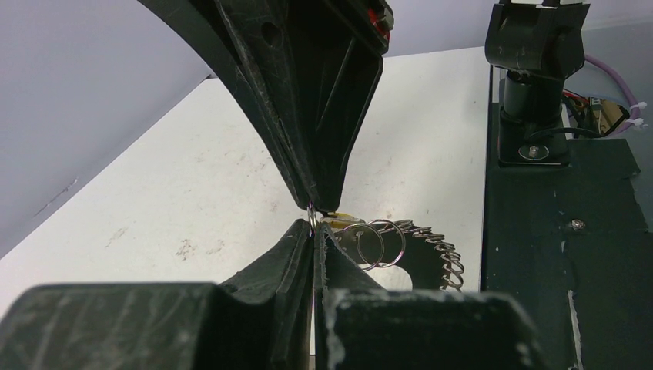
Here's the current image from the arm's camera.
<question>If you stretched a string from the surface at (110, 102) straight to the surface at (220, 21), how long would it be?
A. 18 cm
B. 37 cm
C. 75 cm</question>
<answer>C.</answer>
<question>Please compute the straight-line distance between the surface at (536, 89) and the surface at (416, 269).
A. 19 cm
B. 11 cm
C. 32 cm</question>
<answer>C.</answer>
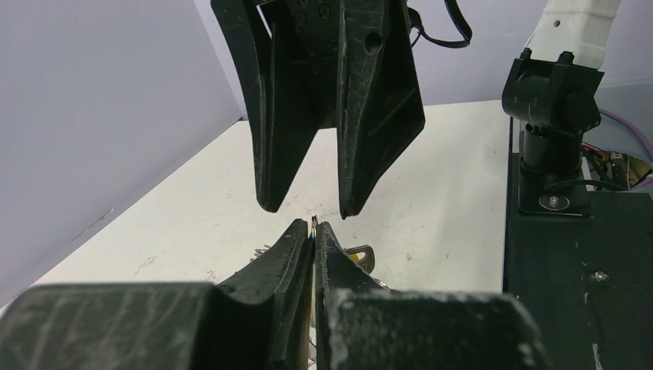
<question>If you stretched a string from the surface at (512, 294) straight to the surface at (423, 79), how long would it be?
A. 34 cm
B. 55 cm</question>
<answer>B.</answer>
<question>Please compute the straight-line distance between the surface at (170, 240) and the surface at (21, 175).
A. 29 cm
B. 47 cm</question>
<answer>A.</answer>
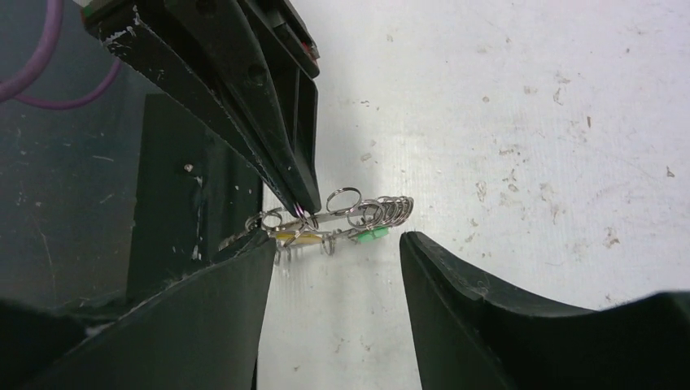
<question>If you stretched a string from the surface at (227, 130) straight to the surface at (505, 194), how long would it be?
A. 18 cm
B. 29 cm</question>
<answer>B.</answer>
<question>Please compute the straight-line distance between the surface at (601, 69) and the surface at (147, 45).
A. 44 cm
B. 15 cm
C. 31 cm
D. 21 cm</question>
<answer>A.</answer>
